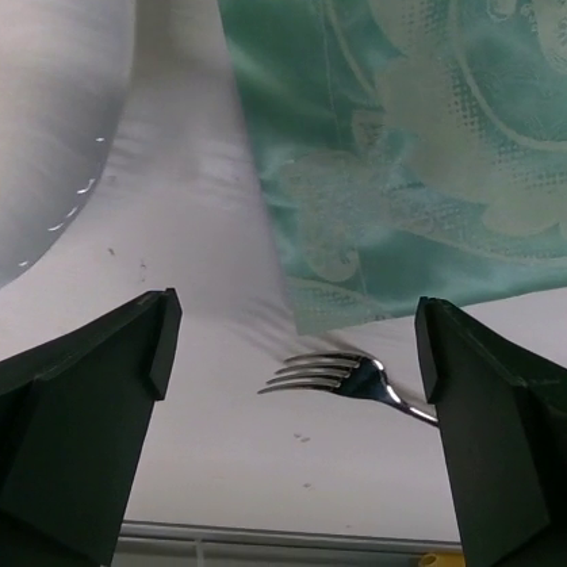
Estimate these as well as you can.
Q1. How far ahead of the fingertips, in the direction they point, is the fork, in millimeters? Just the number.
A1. 24

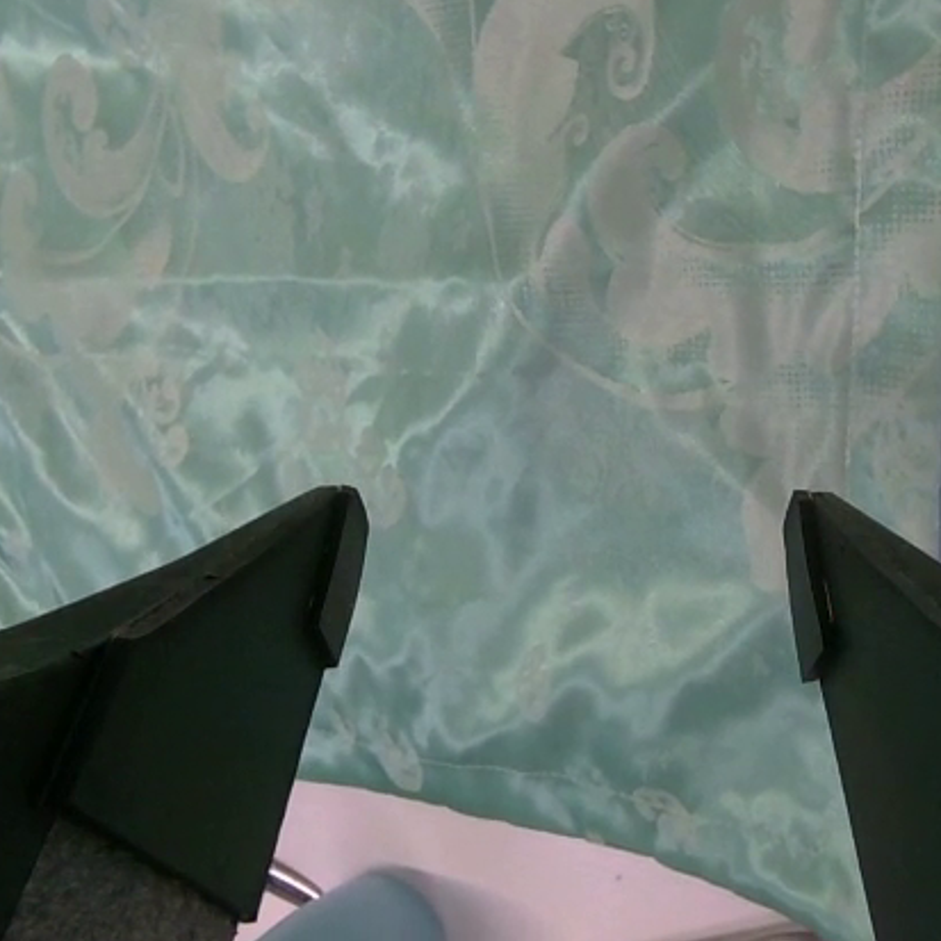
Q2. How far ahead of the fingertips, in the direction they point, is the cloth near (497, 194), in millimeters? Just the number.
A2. 176

